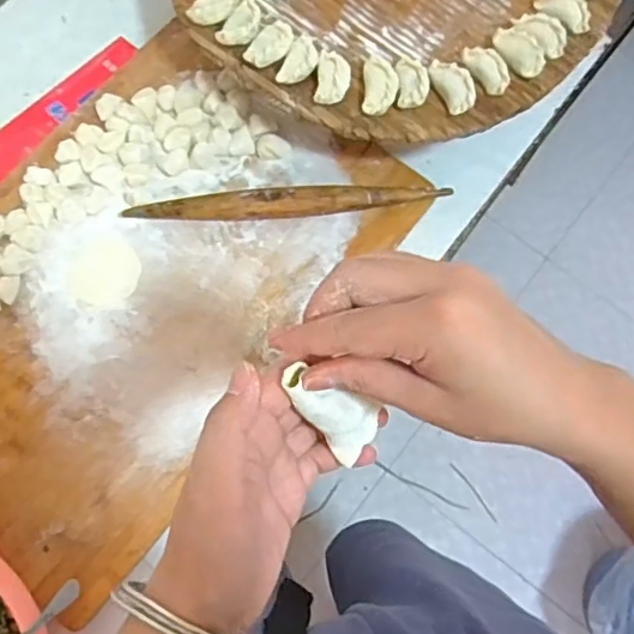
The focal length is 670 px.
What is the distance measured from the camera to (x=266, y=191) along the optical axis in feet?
2.255

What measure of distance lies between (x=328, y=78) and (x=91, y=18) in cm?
36.2

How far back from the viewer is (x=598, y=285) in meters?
1.522

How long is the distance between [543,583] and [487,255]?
69.3 cm

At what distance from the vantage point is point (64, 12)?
810 millimetres

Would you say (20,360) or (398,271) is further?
(20,360)

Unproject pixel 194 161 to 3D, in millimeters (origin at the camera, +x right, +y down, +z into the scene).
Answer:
(-131, -167, 718)

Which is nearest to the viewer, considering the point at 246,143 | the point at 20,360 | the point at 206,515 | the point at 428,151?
the point at 206,515

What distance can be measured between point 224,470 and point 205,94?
1.896 ft

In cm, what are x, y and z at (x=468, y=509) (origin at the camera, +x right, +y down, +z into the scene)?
(30.5, 39.2, 137.7)

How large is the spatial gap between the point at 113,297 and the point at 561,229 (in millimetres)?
1202

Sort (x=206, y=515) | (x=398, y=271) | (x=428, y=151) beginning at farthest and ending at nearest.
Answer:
1. (x=428, y=151)
2. (x=398, y=271)
3. (x=206, y=515)

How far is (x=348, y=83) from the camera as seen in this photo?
2.101 ft

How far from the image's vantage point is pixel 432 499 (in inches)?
54.00

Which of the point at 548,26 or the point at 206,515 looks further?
the point at 548,26

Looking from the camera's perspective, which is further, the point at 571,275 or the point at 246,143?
the point at 571,275

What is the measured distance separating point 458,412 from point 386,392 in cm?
3.1

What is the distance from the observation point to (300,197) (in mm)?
690

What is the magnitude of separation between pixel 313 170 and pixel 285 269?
0.121 meters

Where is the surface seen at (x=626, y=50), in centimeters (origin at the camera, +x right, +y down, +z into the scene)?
(81.5, -70.3, 183.5)

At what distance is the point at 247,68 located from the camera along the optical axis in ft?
2.145

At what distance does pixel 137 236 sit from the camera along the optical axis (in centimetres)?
69.5

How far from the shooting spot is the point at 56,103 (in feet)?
2.474
